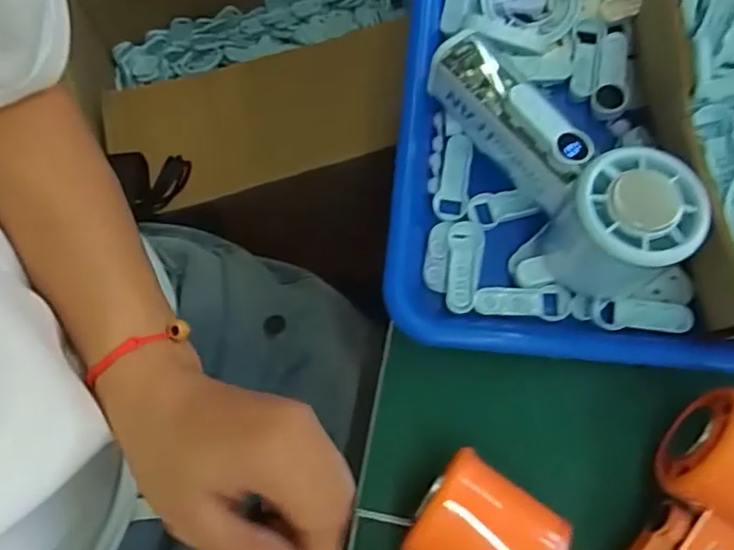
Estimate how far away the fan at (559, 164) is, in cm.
30.2
